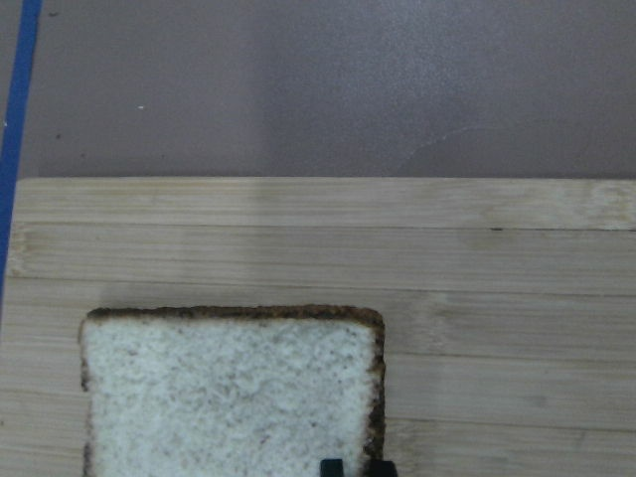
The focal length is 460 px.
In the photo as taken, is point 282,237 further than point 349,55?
No

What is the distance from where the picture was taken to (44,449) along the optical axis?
17.7 centimetres

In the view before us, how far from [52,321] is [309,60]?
153mm

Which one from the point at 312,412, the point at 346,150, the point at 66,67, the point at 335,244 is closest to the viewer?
the point at 312,412

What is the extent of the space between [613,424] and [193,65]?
0.218 metres

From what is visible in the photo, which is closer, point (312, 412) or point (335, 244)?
point (312, 412)

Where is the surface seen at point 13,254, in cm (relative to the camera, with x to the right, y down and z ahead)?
(-12.6, 0.7, 18.9)

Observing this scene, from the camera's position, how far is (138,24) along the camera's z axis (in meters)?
0.214

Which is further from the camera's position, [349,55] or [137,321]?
[349,55]

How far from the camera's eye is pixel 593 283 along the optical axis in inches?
6.31

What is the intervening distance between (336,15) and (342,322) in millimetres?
136

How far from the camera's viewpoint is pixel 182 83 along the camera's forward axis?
0.208m

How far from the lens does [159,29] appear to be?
0.698 feet

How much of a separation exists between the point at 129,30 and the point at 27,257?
11.3cm

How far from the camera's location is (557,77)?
0.188 m

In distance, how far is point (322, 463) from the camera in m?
0.150

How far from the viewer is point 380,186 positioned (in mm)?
174

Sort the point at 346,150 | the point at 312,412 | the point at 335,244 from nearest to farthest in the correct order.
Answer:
the point at 312,412 → the point at 335,244 → the point at 346,150

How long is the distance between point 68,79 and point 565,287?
231 mm

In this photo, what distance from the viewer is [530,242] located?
16.5 cm

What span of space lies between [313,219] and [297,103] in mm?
57

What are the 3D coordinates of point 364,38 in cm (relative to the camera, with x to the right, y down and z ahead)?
(2.0, -8.7, 20.0)

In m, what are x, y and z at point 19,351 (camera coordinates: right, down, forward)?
(-0.120, 0.046, 0.184)
